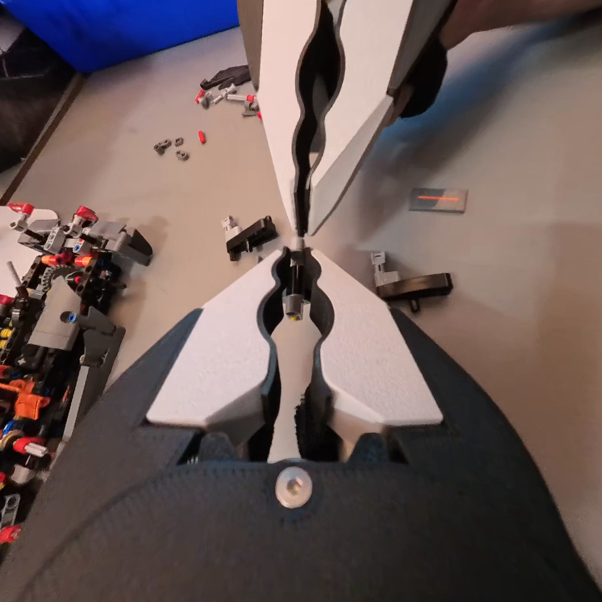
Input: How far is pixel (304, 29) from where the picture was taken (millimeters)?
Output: ~113 mm
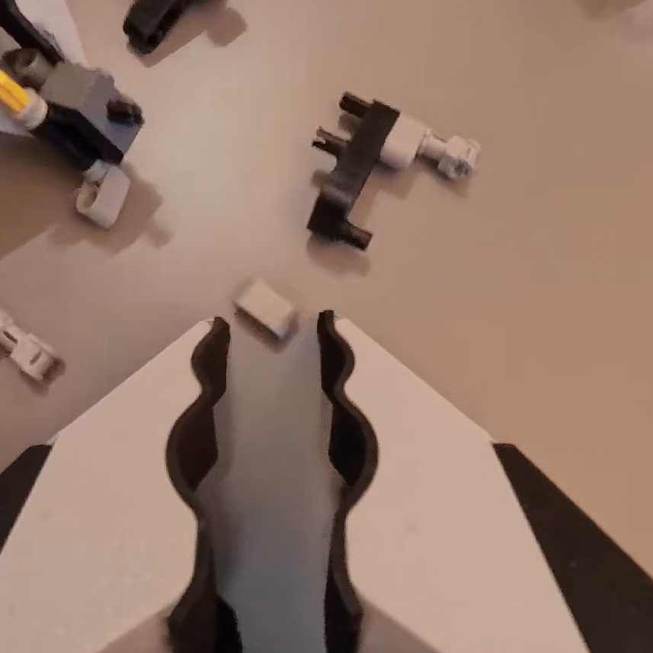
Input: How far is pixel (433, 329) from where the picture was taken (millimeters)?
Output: ~162 mm
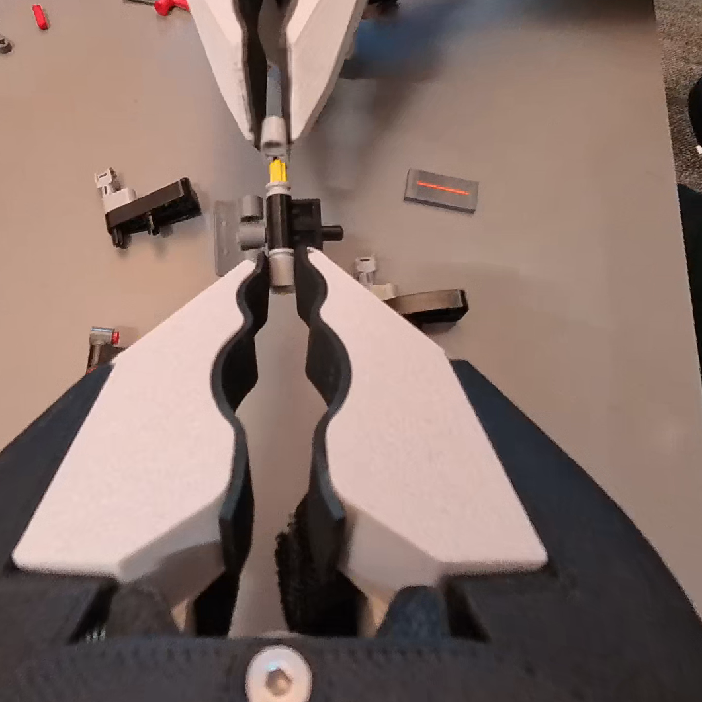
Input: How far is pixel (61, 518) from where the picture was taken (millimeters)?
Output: ~65 mm
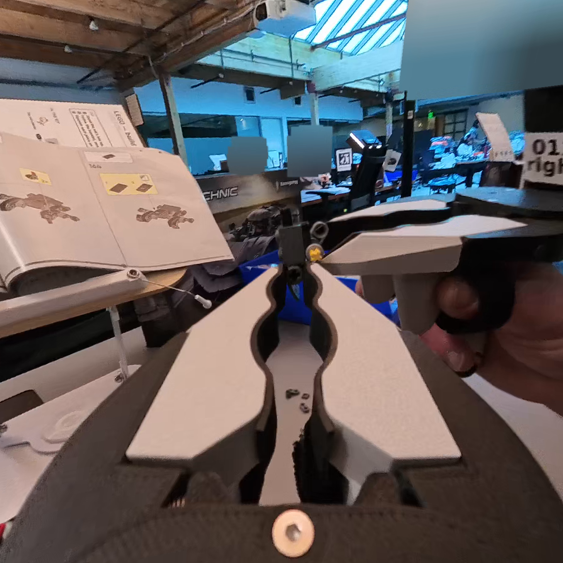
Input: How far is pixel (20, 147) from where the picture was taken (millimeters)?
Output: ~385 mm
